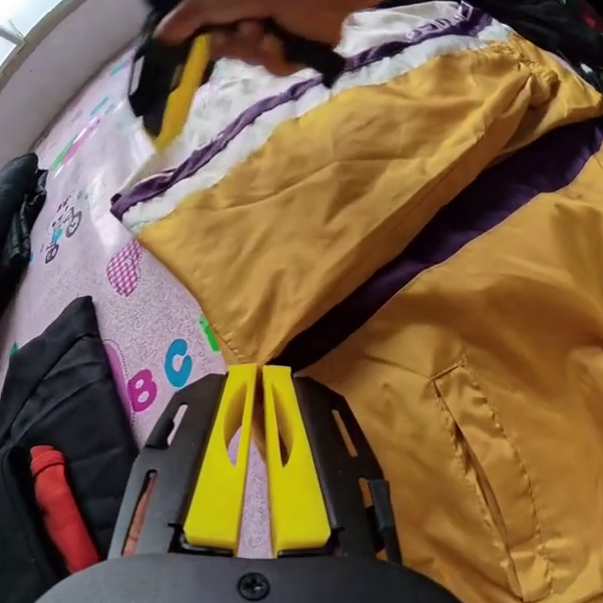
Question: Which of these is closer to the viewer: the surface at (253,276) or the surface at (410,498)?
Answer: The surface at (410,498).

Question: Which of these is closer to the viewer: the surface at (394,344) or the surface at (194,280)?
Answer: The surface at (394,344).

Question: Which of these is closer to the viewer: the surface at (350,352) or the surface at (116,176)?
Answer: The surface at (350,352).

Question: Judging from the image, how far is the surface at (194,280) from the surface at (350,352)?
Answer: Approx. 150 millimeters.

